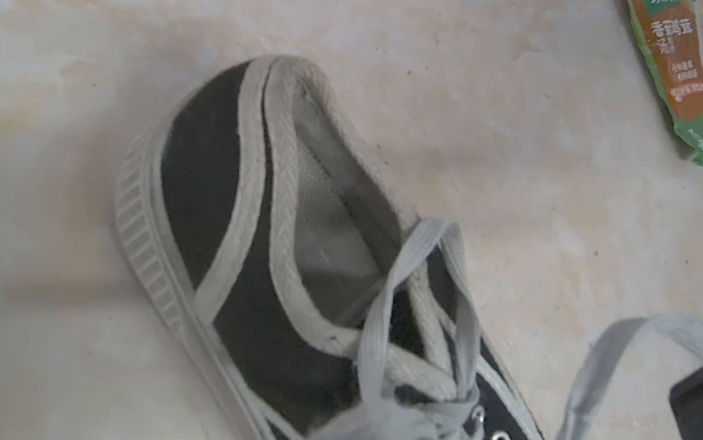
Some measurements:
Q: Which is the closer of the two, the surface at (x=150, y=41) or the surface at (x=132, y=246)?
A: Should be the surface at (x=132, y=246).
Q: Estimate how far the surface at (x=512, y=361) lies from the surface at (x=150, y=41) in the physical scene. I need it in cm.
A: Looks like 20.4cm.
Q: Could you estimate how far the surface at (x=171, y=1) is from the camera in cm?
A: Its depth is about 22.9cm.
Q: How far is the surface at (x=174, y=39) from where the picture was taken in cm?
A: 22.6cm or so.
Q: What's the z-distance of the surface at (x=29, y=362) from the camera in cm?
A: The depth is 17.9cm.
